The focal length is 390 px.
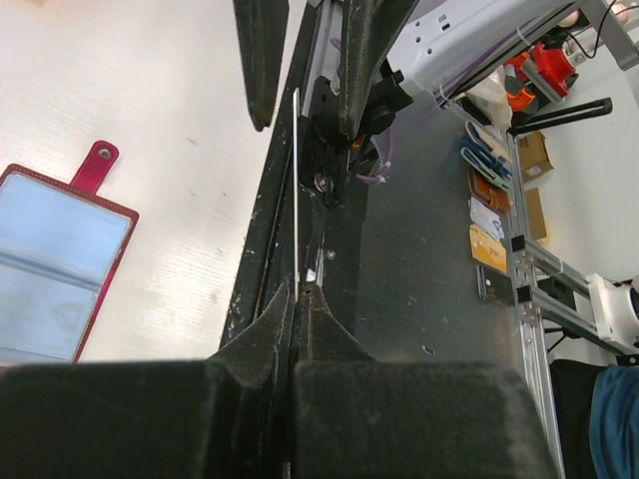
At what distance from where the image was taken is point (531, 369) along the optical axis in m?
0.675

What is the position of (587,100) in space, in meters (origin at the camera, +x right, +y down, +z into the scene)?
(1.763, -0.957, 2.566)

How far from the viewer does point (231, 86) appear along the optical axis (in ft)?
1.589

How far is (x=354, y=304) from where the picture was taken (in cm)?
48.6

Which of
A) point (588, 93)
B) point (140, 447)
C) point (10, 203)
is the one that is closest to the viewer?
point (140, 447)

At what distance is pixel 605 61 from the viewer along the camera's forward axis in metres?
2.559

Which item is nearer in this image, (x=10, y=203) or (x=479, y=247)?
(x=10, y=203)

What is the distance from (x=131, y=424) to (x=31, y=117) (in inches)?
16.04

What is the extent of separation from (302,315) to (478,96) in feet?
2.881

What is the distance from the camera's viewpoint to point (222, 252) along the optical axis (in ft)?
1.326

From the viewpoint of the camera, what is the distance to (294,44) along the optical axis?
23.26 inches

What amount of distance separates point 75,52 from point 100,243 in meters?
0.203

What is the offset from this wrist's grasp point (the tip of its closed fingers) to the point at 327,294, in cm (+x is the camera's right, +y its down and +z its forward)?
(1.3, 4.2, 31.8)

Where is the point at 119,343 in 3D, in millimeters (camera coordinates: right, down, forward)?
(-168, 82, 321)

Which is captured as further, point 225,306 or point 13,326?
point 225,306

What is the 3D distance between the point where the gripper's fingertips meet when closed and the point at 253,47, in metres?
0.086

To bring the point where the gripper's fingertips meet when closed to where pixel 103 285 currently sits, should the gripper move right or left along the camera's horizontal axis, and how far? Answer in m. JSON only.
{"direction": "left", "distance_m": 0.174}

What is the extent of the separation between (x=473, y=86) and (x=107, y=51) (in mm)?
703

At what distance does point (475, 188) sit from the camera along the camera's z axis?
75.7 cm

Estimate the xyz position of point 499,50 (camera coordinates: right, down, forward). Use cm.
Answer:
(31.2, -34.0, 67.9)

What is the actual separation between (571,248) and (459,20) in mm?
2350

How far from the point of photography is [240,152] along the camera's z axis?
46.0 cm

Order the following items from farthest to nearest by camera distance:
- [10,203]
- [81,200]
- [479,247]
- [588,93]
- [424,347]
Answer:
1. [588,93]
2. [479,247]
3. [424,347]
4. [81,200]
5. [10,203]

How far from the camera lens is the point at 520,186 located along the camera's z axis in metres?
0.890

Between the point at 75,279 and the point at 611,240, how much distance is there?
8.451 feet

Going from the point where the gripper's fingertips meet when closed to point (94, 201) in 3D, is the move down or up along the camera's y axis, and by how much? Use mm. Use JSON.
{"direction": "up", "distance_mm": 56}

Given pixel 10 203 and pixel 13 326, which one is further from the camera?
pixel 10 203
